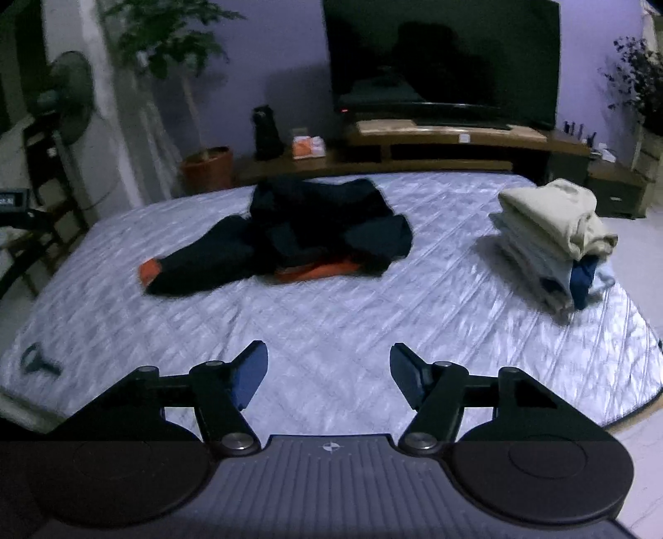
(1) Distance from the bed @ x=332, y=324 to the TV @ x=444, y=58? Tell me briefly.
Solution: Taking depth into account, the TV @ x=444, y=58 and the bed @ x=332, y=324 are 1.216m apart.
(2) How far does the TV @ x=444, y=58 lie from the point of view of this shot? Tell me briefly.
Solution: The TV @ x=444, y=58 is at a depth of 0.982m.
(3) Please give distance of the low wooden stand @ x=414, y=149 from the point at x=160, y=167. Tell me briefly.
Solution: The Euclidean distance from the low wooden stand @ x=414, y=149 to the point at x=160, y=167 measures 1.115m.
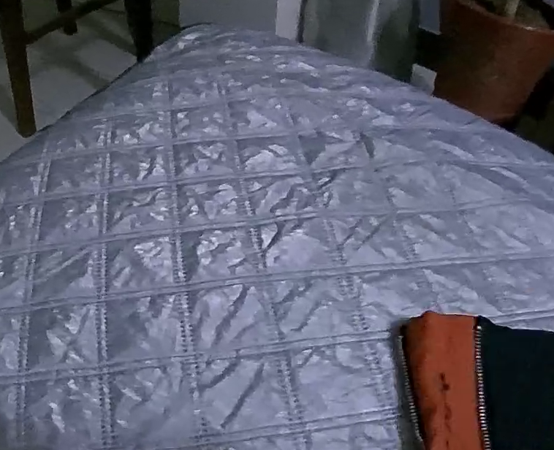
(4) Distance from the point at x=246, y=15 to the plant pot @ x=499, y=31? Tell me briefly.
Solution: Taking depth into account, the plant pot @ x=499, y=31 and the point at x=246, y=15 are 0.508m apart.
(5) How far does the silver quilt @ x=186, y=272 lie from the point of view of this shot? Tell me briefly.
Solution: The silver quilt @ x=186, y=272 is at a depth of 0.348m.
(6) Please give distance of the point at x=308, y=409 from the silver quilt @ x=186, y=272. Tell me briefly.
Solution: The Euclidean distance from the point at x=308, y=409 to the silver quilt @ x=186, y=272 measures 0.120m.
